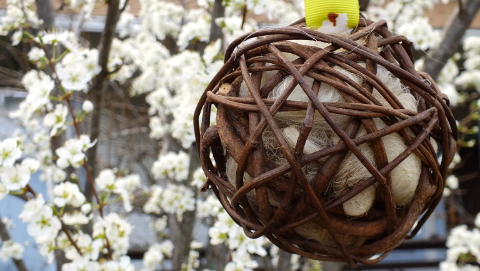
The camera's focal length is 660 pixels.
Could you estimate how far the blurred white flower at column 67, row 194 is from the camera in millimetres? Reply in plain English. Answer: That's 406 mm.
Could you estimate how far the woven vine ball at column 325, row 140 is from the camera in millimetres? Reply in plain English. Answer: Close to 269 mm.
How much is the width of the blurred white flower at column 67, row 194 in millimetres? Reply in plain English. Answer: Maybe 20 mm.
